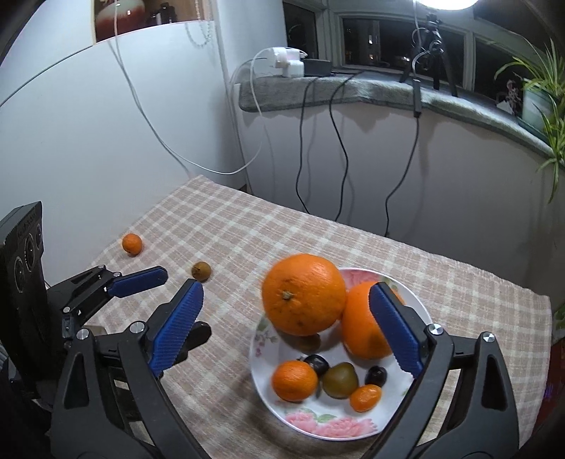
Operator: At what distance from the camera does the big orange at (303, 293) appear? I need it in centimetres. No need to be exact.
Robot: Around 16 cm.
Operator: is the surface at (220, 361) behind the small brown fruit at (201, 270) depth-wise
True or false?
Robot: False.
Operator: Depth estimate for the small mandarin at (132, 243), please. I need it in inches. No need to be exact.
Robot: Around 12 in.
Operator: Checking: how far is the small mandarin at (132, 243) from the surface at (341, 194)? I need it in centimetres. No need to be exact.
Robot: Around 46 cm.
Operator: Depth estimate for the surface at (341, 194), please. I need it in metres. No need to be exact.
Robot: Around 0.51 m.
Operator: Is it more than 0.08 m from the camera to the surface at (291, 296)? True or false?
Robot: True.
